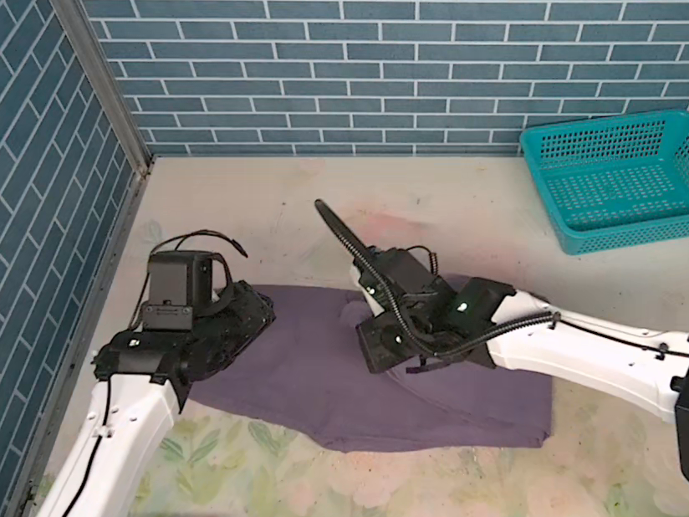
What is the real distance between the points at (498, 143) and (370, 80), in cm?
30.4
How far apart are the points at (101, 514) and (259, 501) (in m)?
0.418
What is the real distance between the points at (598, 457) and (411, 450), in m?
0.265
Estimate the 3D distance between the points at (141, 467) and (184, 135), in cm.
84.7
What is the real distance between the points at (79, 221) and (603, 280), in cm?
91.1
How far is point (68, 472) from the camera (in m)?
0.465
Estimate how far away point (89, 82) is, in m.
1.086
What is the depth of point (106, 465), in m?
0.471
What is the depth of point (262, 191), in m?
1.180
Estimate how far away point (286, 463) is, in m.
0.857
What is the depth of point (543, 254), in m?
1.098
